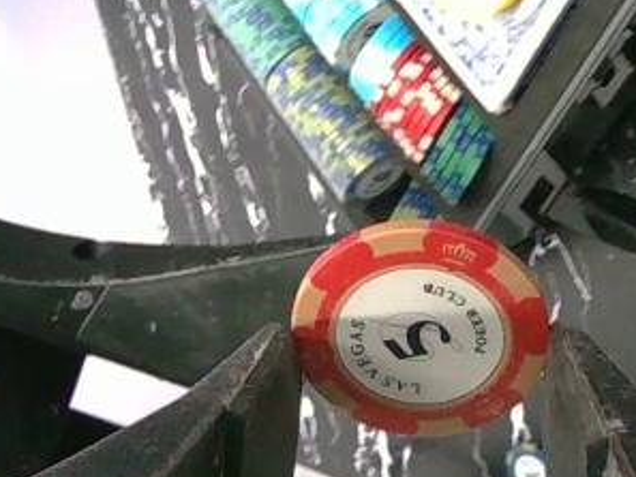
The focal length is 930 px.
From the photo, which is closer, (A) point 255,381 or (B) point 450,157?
(A) point 255,381

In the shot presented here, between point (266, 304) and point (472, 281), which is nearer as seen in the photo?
point (472, 281)

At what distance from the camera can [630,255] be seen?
36.5 cm

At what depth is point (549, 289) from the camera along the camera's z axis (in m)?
0.41

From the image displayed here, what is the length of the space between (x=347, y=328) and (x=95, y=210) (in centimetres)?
65.7

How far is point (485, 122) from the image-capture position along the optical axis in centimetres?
34.0

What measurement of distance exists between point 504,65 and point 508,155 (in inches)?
1.39

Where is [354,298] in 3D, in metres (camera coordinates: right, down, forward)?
(0.006, 0.009, 0.145)

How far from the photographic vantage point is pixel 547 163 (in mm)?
321

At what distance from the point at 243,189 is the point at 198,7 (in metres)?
0.12

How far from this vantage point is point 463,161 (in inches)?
13.46

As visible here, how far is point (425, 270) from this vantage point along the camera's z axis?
0.14 m

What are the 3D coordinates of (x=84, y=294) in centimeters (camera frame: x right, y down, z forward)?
(-5.4, 1.3, 23.1)

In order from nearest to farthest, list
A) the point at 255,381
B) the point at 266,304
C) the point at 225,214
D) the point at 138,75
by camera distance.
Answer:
the point at 255,381, the point at 266,304, the point at 225,214, the point at 138,75

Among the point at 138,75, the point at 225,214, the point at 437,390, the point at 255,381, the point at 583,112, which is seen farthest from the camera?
the point at 138,75

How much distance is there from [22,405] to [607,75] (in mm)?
193

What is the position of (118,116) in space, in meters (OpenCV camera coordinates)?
(-0.152, -0.096, 0.764)

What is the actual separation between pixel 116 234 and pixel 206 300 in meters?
0.58

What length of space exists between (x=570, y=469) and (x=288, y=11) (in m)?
0.34

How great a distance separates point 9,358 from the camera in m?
0.24

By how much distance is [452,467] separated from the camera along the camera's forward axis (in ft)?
1.71

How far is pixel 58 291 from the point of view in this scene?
0.761ft

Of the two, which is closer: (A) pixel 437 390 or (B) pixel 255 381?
(B) pixel 255 381
